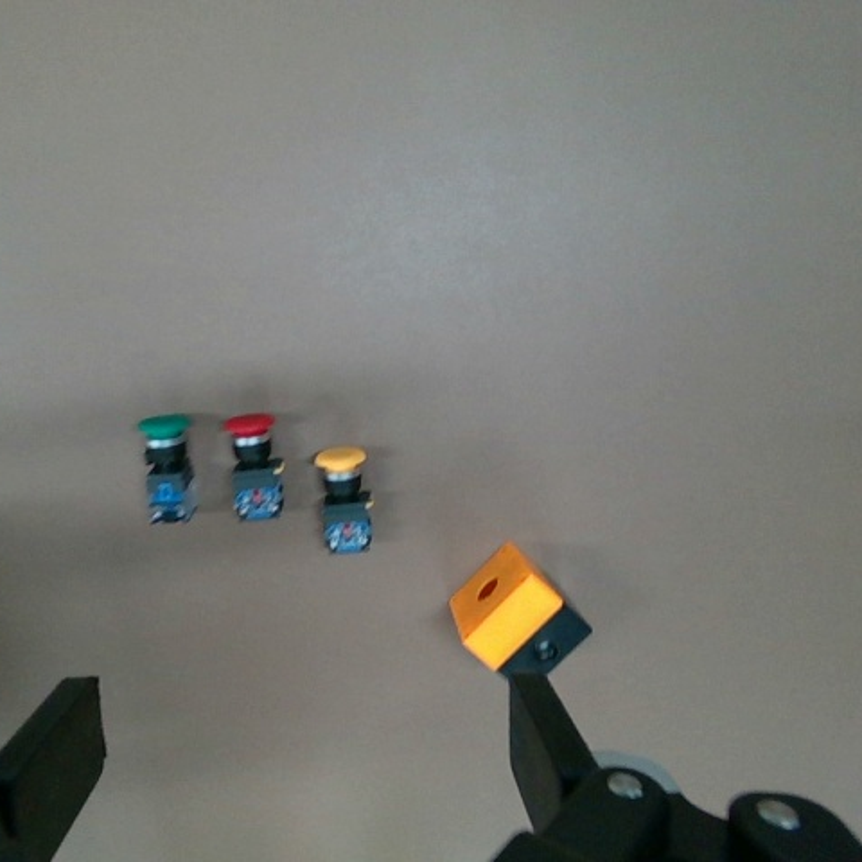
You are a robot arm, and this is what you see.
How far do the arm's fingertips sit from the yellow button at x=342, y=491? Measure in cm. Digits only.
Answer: 37.1
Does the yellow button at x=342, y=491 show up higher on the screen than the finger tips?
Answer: yes
